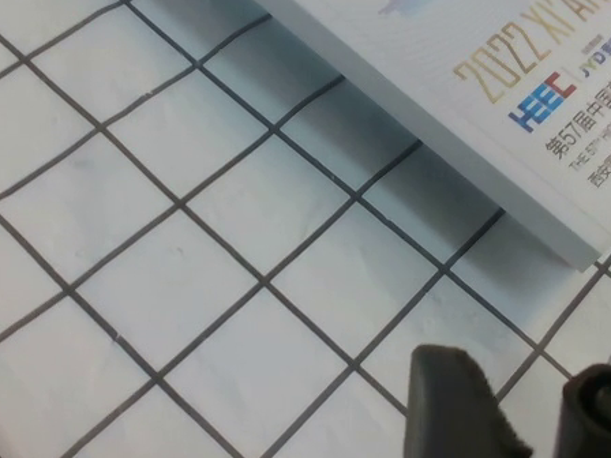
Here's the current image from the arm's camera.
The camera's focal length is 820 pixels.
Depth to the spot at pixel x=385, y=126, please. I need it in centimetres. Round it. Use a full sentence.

Along the camera's viewing axis, the spot at pixel x=385, y=126 is 31 centimetres out.

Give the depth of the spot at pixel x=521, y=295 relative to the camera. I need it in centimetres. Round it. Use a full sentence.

The spot at pixel x=521, y=295 sits 28 centimetres from the camera.

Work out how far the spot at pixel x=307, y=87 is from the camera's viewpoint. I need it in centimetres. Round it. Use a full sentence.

From the viewpoint of this photo, the spot at pixel x=307, y=87 is 31 centimetres away.

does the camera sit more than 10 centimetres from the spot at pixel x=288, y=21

Yes

